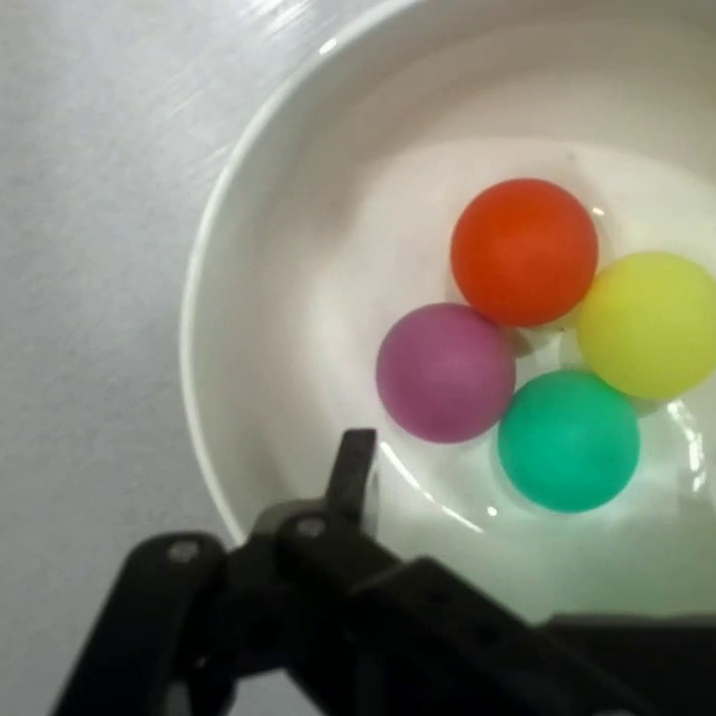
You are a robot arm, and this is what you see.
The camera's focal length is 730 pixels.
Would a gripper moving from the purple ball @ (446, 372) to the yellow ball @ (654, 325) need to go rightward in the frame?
yes
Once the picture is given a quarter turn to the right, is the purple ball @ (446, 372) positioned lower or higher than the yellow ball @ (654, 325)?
higher
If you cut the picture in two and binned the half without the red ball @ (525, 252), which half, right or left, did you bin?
left
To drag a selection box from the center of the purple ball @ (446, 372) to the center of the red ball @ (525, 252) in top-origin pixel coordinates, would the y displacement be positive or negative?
negative
